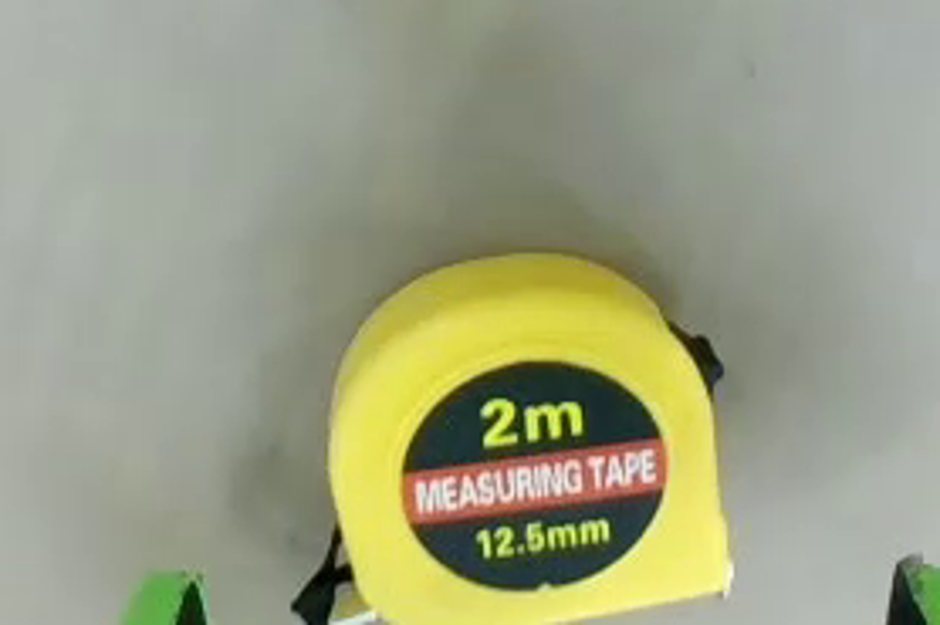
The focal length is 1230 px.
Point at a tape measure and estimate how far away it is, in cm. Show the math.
Pixel: (522, 413)
Opposite edges: (328, 453), (713, 432)
Apparent size = √((713 - 328)² + (453 - 432)²) = 386 px
True size ≈ 5.7 cm
Depth = focal length × true size / apparent size = 1230 × 5.7 / 386 = 18.2 cm
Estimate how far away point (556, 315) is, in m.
0.171
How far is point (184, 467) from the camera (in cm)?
19.5
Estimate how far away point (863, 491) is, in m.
0.213
